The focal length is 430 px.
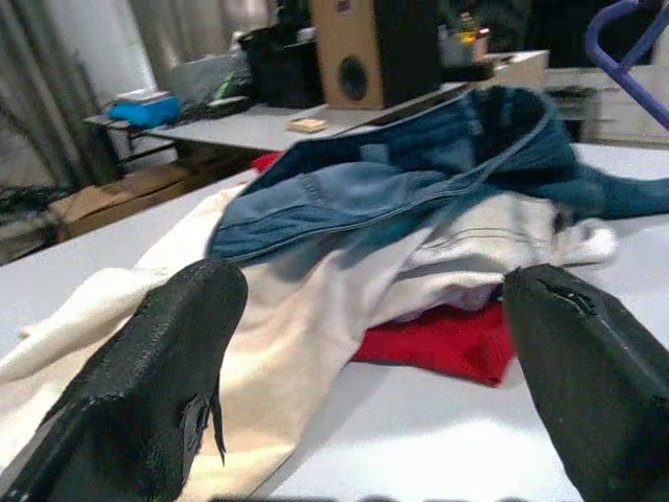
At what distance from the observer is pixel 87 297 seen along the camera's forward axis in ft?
1.122

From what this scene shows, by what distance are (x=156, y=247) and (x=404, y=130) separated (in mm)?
278

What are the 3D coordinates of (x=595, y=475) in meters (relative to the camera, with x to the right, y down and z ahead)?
(0.042, 0.037, 0.070)

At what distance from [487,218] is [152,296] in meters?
0.280

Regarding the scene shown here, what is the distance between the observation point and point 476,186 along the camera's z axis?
1.032 ft

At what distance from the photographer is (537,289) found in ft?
0.284

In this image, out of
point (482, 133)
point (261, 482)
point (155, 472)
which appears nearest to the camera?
point (155, 472)

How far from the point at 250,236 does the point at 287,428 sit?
0.139 meters

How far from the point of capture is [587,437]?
0.234ft

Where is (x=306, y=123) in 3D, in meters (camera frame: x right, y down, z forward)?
(-0.072, -0.292, 0.971)

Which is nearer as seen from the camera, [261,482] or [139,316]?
[139,316]

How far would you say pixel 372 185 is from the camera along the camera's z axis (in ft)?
1.130

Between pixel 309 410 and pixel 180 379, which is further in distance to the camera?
pixel 309 410

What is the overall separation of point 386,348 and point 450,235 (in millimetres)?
96

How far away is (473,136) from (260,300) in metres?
0.225

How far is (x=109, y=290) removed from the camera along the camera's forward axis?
346mm

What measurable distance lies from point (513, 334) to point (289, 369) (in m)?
0.205

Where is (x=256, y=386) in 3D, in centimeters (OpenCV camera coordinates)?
(-5.2, 8.6, 27.4)

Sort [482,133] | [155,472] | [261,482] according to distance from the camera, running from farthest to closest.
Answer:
1. [482,133]
2. [261,482]
3. [155,472]

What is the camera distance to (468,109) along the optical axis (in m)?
0.359

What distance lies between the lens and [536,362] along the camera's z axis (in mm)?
87

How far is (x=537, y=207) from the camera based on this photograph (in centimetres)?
33.0

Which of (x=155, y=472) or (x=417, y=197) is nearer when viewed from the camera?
(x=155, y=472)
